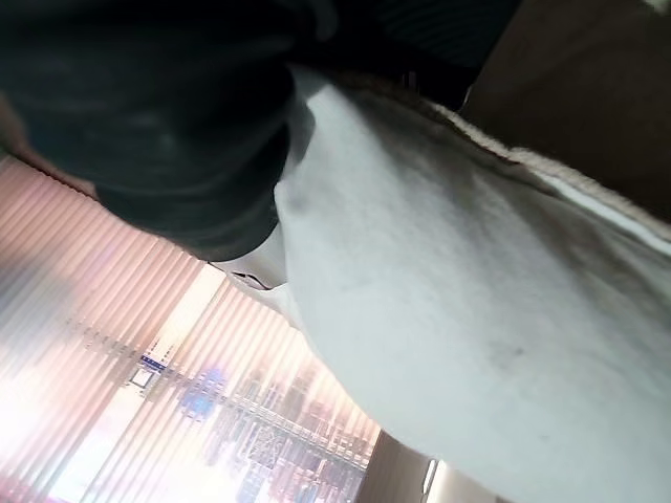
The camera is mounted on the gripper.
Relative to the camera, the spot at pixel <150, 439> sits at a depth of 58 in.
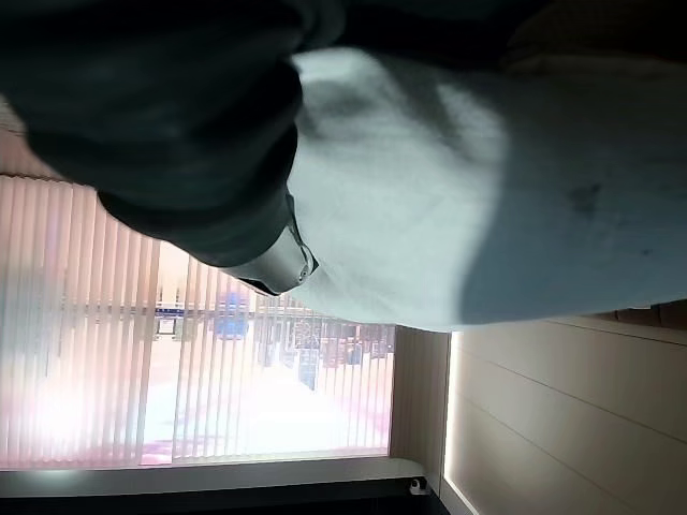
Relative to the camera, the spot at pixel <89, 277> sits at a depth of 60 in.
